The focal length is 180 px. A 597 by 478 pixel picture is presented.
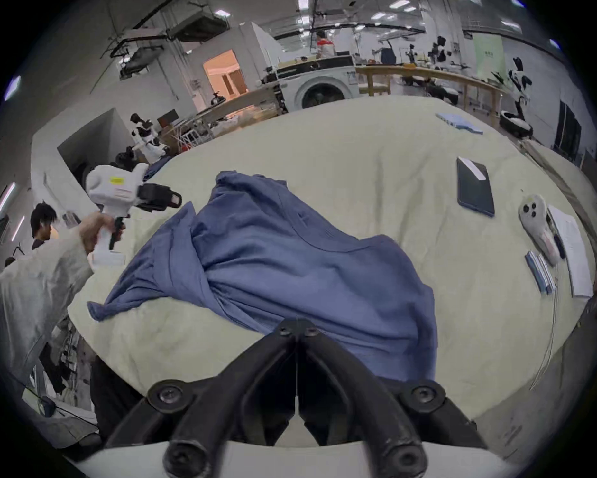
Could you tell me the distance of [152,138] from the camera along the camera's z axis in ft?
8.517

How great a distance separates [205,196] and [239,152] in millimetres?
249

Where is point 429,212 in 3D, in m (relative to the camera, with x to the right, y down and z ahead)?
(0.201, -0.040, 0.233)

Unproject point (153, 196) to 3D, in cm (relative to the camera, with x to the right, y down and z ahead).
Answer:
(-32.6, -9.6, 32.0)

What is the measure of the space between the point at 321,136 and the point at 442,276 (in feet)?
1.595

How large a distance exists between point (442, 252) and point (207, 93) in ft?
23.611

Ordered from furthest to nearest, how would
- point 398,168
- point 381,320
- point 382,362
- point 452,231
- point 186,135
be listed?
point 186,135 → point 398,168 → point 452,231 → point 381,320 → point 382,362

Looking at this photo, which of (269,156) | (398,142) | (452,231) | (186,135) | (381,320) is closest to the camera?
(381,320)

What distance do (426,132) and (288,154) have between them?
0.412 metres

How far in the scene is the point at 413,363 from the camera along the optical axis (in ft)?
0.403

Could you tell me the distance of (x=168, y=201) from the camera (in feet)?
1.170

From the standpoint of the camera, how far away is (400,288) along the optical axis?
6.78 inches

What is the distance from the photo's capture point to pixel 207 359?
18.3 centimetres

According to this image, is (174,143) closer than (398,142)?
No

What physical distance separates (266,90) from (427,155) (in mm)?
1439

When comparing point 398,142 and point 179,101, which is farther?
point 179,101

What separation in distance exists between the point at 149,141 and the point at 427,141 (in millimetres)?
4390

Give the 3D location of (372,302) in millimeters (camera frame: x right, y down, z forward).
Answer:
(79, 67, 178)

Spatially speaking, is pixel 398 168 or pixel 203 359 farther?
pixel 398 168

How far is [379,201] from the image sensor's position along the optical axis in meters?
0.275

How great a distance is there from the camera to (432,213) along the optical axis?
230 mm

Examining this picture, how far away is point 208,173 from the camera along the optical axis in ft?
1.811

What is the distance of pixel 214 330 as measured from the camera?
209 millimetres
